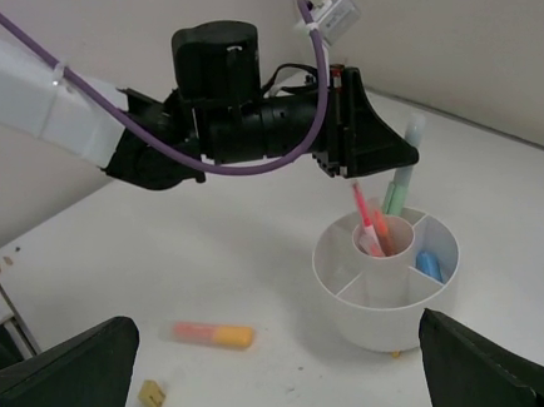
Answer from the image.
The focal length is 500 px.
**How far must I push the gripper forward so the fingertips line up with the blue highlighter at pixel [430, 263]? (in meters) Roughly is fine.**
0.25 m.

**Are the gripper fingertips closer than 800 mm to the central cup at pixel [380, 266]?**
Yes.

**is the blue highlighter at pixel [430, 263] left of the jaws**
No.

